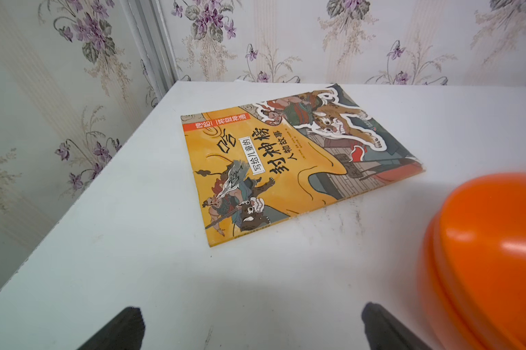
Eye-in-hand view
[request] The top orange bowl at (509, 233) is the target. How far do I shift sideways and vertically to align, in cm? Don't use digits.
[reply] fifteen centimetres right / zero centimetres up
[request] Measured only along the gripper's pointing direction, how far away from the fingertips is the top orange bowl, in cm? Don't use digits.
[reply] four centimetres
